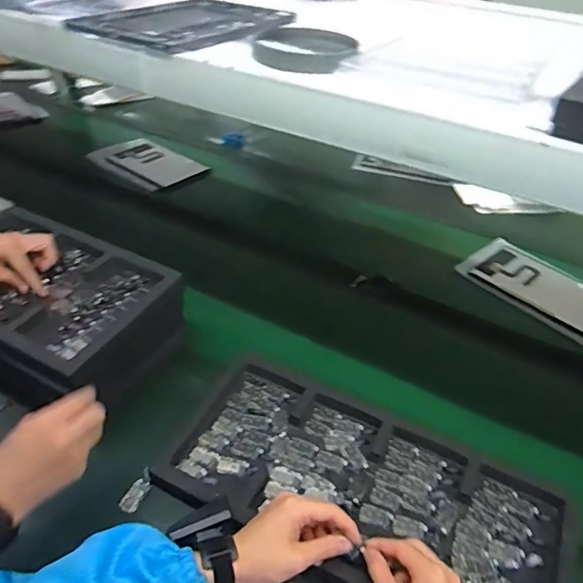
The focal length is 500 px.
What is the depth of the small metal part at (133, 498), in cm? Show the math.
Endpoints: (146, 481), (122, 512)
Physical span: about 4.8 cm
Apparent span = sqrt((146 - 122)^2 + (512 - 481)^2) = 39 px
Distance from the camera = focal length * physical span / apparent span = 500 * 4.8 / 39 = 61.5 cm
